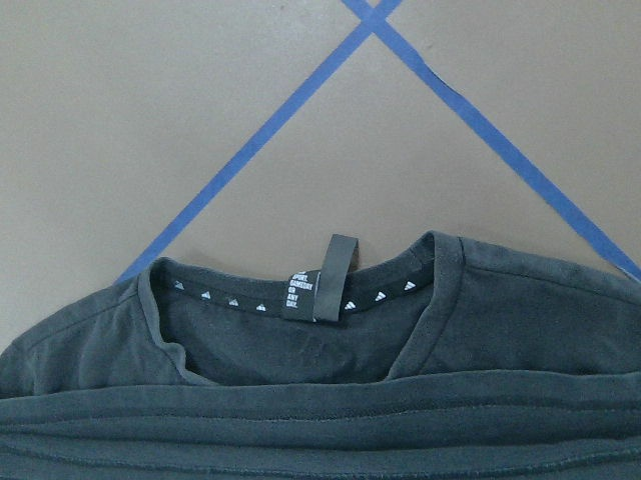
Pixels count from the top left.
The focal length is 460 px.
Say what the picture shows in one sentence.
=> The picture shows a dark, partly folded garment lying on a beige surface marked with crossing strips of blue tape.
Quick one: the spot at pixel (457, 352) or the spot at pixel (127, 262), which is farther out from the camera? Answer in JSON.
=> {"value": "spot at pixel (127, 262)"}
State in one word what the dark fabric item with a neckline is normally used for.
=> Wearing
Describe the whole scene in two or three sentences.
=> A dark grey-green garment lies on a plain beige surface, with its neckline open and a label and a fabric loop at the back of the neck. The lower part of the garment is folded across the bottom of the view. Strips of blue tape cross on the surface above it.
